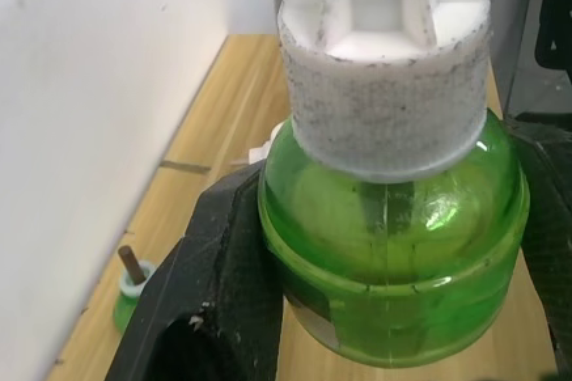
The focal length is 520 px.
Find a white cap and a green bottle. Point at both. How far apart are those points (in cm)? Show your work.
White cap: pixel (385, 13), depth: about 5.9 cm
Green bottle: pixel (395, 271), depth: about 6.8 cm
Offset in the image plane: about 3.2 cm
Depth offset = 6.8 - 5.9 = 0.9 cm
Straight-line distance = sqrt(offset in the image plane^2 + depth offset^2) = sqrt(3.2^2 + 0.9^2) = 3.3 cm
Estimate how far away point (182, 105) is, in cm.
50.3
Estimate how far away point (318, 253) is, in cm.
7.1
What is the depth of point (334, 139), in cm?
6.3
